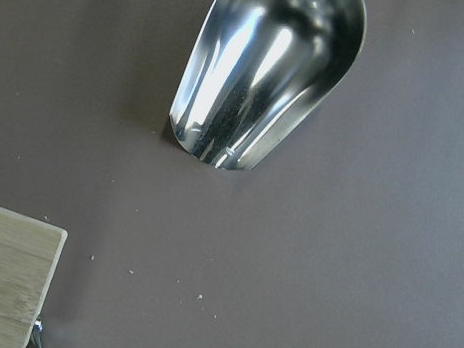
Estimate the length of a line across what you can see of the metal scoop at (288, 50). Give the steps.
Real size ≈ 9.6 cm
Endpoints: (209, 11), (341, 77)
Size in the image = √((341 - 209)² + (77 - 11)²) = 148 px
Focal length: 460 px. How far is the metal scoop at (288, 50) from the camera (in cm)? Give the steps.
Distance from the camera = focal length × real size / size in the image = 460 × 9.6 / 148 = 29.8 cm
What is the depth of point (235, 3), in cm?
29.6
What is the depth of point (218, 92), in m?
0.31
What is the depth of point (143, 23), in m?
0.33
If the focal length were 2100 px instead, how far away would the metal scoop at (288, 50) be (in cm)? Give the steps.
Distance from the camera = focal length × real size / size in the image = 2100 × 9.6 / 148 = 136.2 cm
